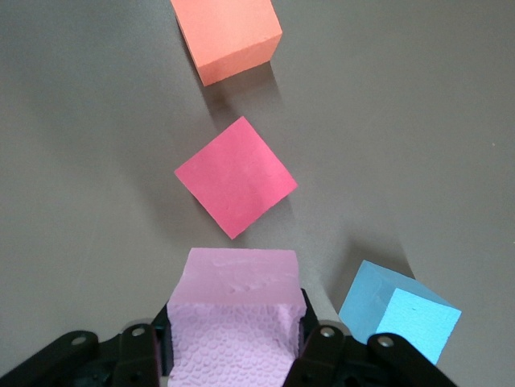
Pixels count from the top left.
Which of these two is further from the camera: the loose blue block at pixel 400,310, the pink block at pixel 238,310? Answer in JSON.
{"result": "loose blue block"}
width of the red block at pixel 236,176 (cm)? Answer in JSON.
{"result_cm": 6.0}
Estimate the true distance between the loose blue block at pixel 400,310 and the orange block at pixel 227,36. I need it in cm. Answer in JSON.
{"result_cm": 23.0}
